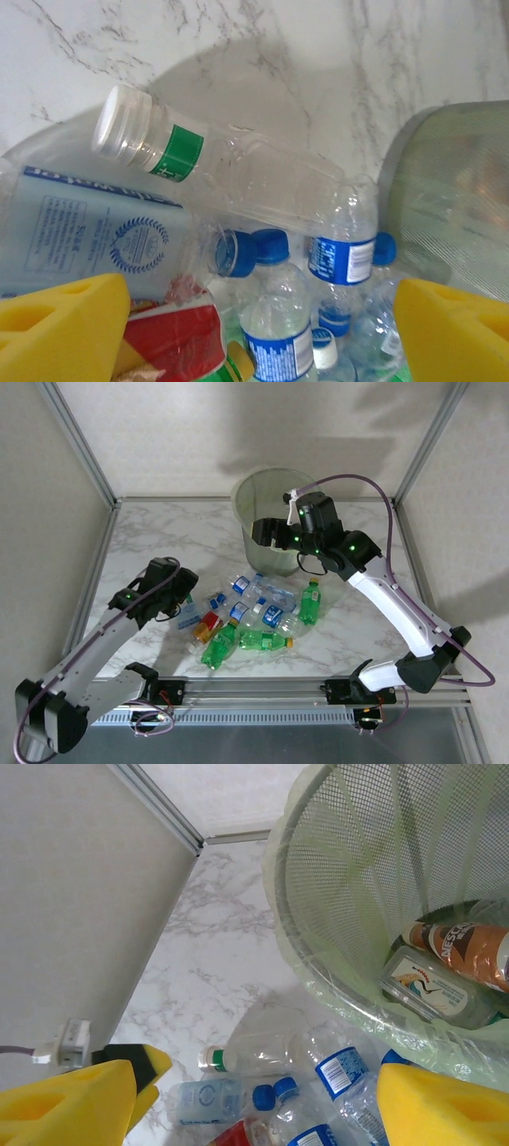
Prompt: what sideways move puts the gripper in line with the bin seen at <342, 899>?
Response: right by 8.2 cm

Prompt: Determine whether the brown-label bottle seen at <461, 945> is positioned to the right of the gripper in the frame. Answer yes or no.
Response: yes

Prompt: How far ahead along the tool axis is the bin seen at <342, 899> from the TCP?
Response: 22.9 cm

